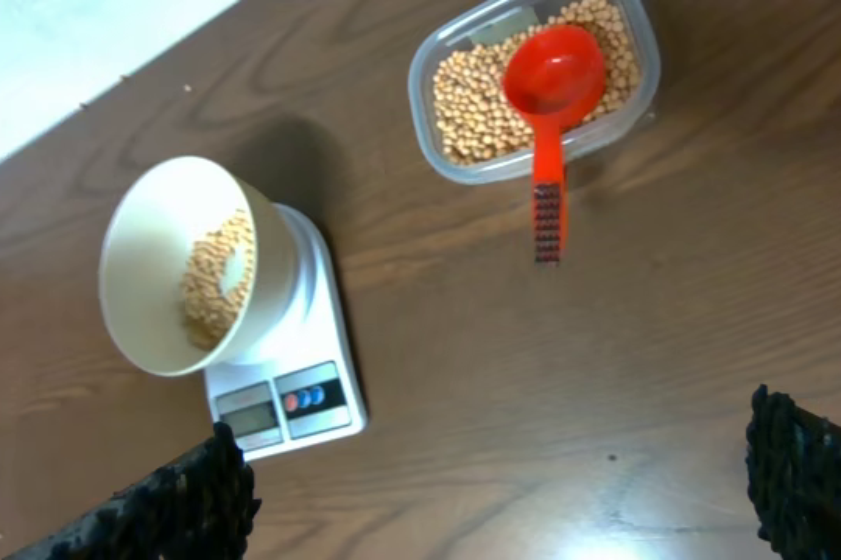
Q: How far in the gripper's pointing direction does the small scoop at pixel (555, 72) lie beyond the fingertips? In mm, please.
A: 292
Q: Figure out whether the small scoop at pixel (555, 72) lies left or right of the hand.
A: right
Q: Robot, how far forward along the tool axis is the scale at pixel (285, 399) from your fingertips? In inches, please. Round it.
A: 11
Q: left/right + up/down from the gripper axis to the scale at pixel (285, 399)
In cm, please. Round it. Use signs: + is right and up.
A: -17, -20
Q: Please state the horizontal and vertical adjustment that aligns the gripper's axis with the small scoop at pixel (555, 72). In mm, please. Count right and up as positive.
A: 48, 56
